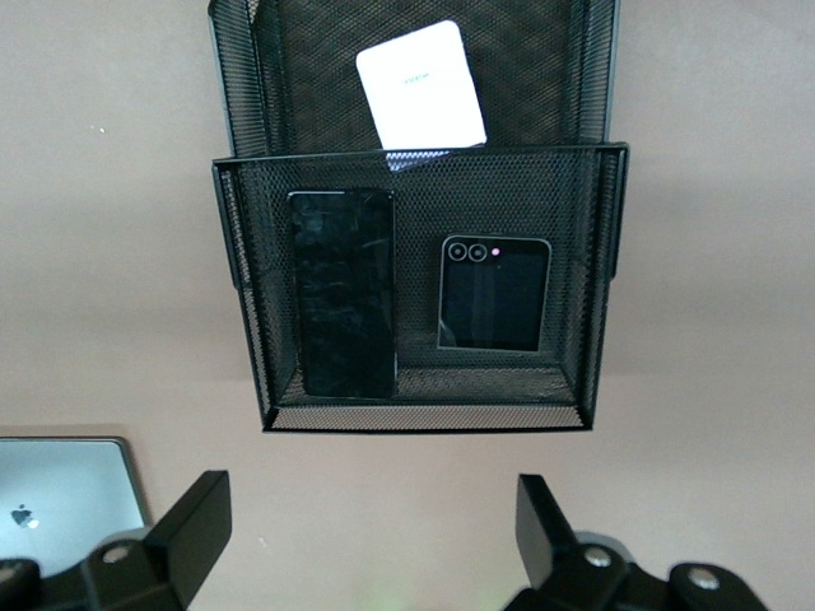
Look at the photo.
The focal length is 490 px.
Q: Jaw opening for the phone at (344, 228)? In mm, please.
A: 68
